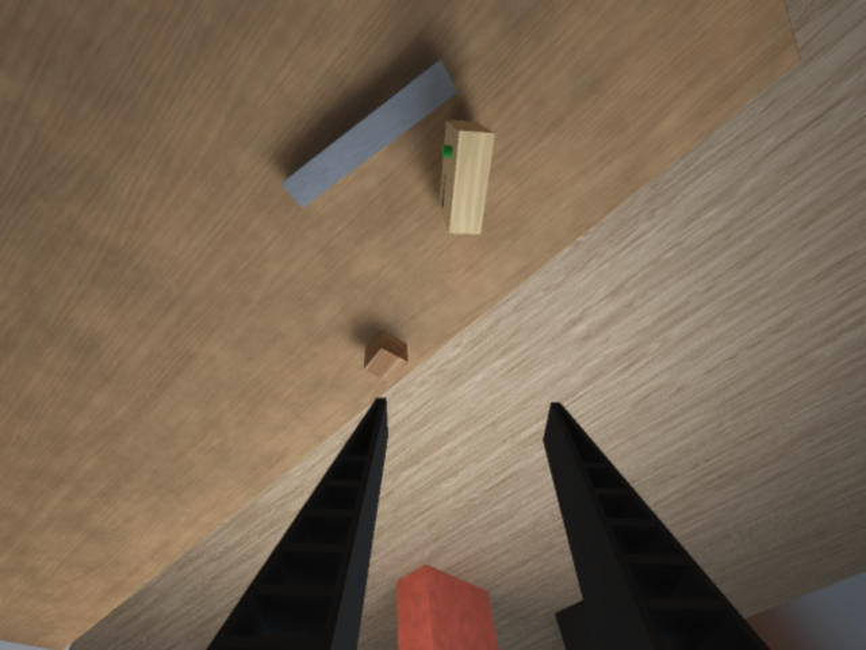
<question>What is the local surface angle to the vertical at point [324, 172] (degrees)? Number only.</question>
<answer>90</answer>
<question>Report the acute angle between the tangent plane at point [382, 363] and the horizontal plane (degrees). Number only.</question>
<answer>0</answer>
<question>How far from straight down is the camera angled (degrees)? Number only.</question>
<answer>34</answer>
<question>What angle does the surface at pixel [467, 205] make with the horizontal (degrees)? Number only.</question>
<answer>0</answer>
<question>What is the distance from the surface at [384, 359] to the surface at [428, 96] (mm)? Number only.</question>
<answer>290</answer>
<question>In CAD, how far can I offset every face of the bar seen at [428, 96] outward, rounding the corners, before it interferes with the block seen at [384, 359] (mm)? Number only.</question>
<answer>182</answer>
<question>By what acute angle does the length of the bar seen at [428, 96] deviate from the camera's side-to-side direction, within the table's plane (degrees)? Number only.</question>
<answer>33</answer>
